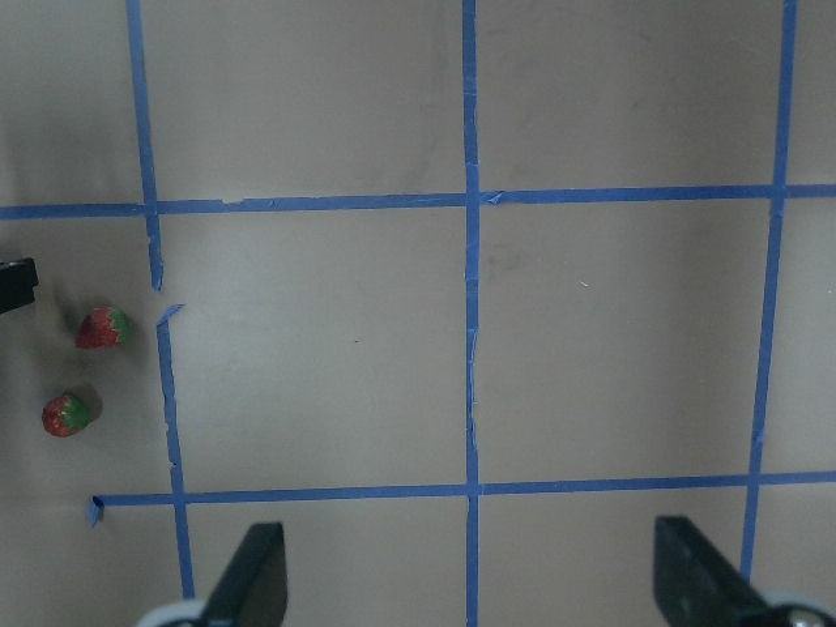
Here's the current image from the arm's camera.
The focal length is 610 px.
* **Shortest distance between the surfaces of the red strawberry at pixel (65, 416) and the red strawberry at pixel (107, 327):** 4.5 centimetres
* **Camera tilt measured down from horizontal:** 79°
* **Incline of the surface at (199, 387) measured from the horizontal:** 0°
